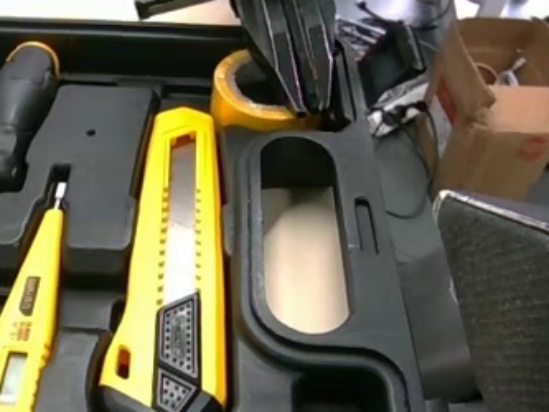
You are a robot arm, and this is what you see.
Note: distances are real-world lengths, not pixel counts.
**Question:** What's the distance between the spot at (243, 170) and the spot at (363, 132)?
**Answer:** 4.9 centimetres

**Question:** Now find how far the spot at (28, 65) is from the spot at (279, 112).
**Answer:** 10.0 centimetres

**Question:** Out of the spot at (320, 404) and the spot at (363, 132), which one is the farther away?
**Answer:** The spot at (363, 132)

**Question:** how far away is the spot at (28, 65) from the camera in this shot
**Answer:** 24.9 centimetres

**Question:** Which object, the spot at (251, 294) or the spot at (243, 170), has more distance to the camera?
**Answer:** The spot at (243, 170)

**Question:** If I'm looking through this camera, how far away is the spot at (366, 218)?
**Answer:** 21.5 centimetres

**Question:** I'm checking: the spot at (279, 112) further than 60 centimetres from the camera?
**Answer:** No

